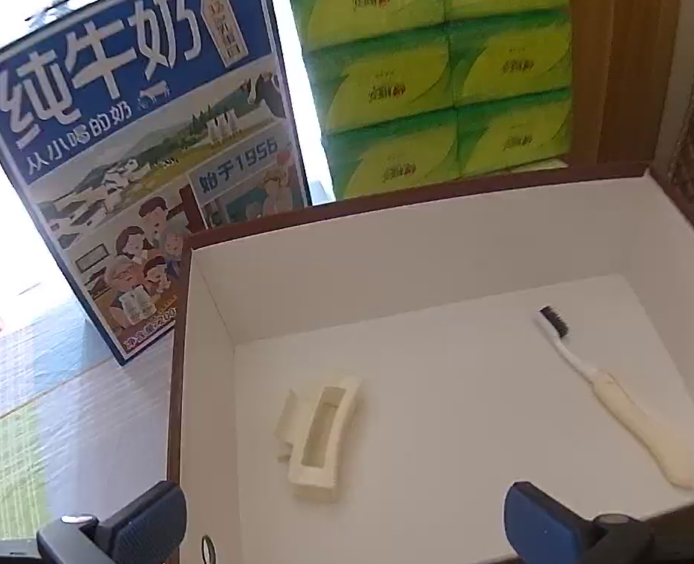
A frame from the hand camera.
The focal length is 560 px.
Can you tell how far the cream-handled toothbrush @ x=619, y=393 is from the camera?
I'd estimate 14.0 inches.
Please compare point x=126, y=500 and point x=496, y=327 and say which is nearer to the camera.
It's point x=126, y=500.
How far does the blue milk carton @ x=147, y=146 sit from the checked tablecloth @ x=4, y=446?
That's roughly 11.1 inches.
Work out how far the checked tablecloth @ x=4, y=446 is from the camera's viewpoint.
Somewhere near 15.8 inches.
